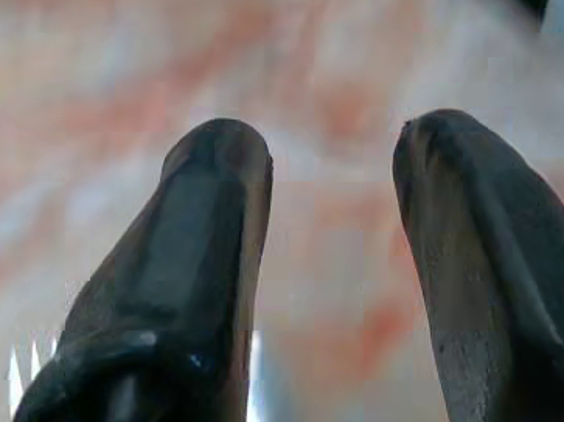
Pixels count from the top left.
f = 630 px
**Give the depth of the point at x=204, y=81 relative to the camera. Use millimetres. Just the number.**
344

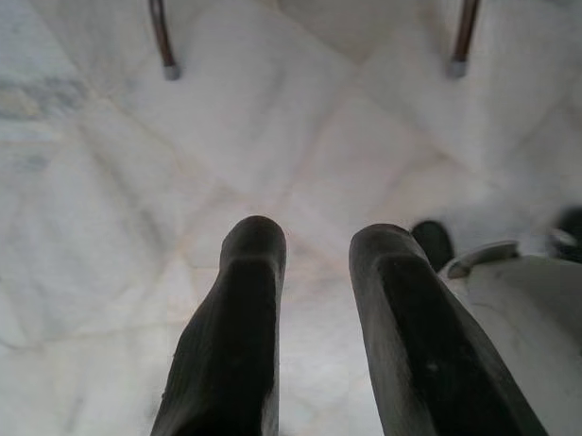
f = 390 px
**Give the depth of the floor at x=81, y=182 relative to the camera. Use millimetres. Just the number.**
699

